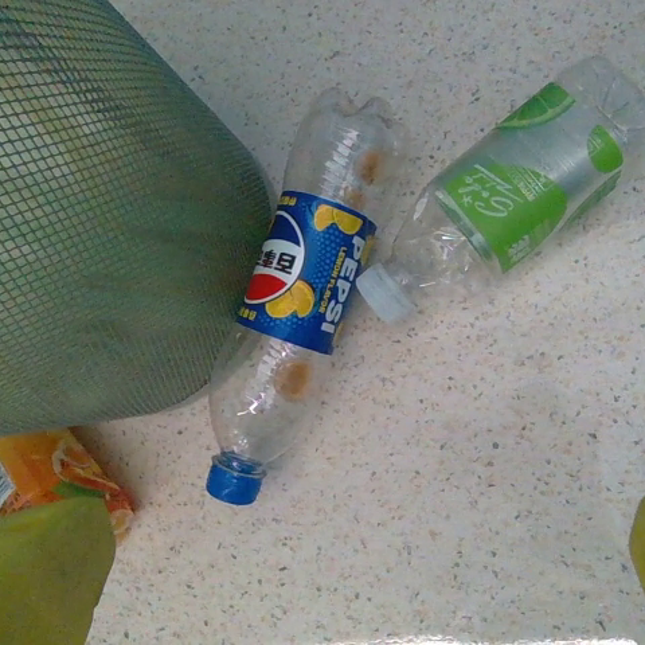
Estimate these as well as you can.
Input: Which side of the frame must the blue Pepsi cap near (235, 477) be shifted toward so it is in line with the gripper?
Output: right
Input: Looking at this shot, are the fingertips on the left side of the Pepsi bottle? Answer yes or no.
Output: No.
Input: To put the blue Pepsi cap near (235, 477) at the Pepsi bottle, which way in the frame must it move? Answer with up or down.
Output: up
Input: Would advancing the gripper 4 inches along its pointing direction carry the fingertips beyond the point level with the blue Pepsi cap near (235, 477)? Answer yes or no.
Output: No.
